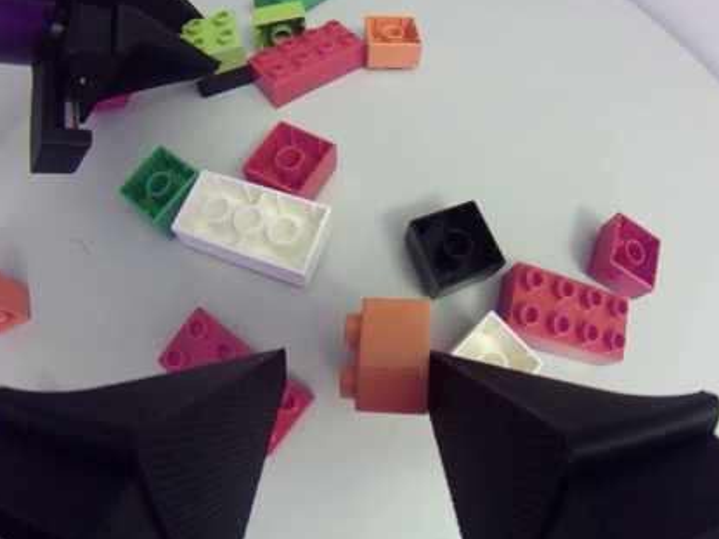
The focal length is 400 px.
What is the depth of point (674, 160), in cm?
21.4
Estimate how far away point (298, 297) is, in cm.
17.1
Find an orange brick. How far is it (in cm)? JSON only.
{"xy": [387, 333], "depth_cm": 12.9}
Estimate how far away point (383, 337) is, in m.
0.129
